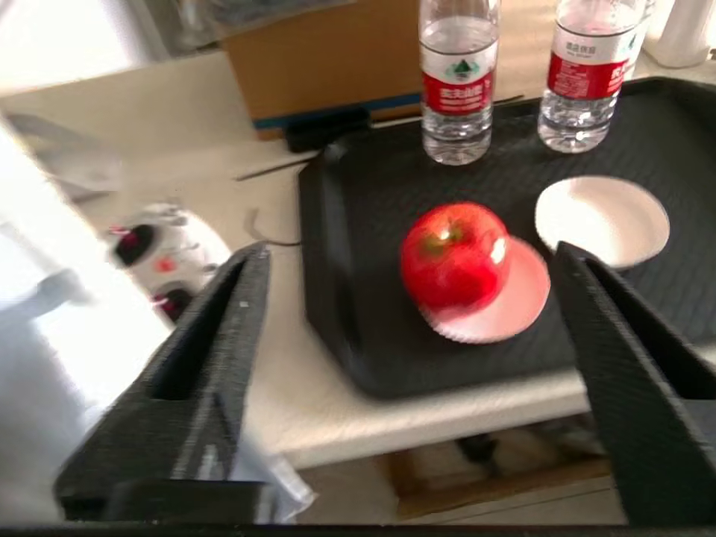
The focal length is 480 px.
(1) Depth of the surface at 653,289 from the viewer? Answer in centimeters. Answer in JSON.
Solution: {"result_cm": 37}
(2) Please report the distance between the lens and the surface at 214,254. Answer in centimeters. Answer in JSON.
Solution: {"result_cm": 41}
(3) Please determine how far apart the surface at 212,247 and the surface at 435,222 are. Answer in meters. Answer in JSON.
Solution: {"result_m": 0.20}
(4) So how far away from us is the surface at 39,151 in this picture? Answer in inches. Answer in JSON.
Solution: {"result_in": 24}
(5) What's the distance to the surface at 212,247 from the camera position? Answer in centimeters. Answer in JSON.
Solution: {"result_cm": 42}
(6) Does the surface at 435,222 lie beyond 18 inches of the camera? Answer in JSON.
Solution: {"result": false}
